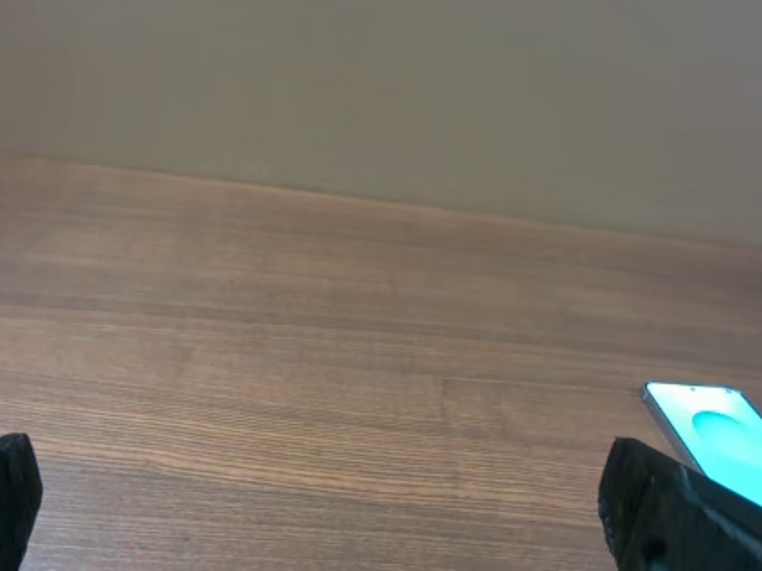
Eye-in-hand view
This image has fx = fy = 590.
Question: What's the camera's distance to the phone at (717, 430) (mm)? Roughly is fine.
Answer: 358

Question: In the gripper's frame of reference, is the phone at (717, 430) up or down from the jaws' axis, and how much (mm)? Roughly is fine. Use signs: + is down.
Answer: 180

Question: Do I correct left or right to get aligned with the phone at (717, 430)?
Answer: right

